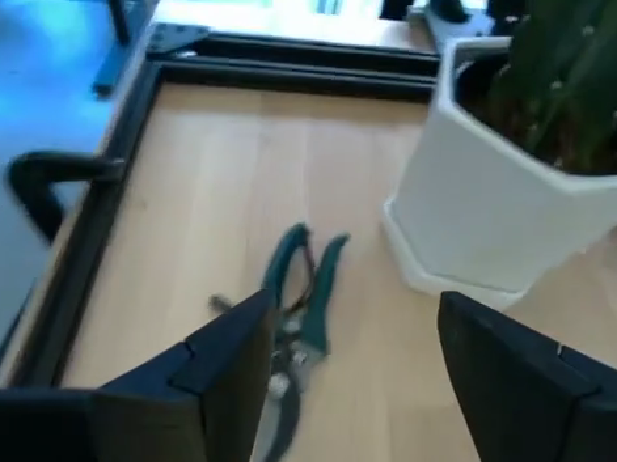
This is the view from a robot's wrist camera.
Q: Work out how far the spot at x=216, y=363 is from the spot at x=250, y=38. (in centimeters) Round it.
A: Looks like 46 centimeters.
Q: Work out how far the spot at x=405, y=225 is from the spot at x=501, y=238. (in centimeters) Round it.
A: Looks like 8 centimeters.
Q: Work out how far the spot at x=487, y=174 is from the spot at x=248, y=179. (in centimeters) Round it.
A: Looks like 21 centimeters.
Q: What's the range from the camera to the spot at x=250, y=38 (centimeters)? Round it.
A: Around 47 centimeters.
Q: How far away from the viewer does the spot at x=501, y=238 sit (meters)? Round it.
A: That's 0.23 meters.
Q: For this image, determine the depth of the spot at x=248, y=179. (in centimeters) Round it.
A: 36 centimeters.
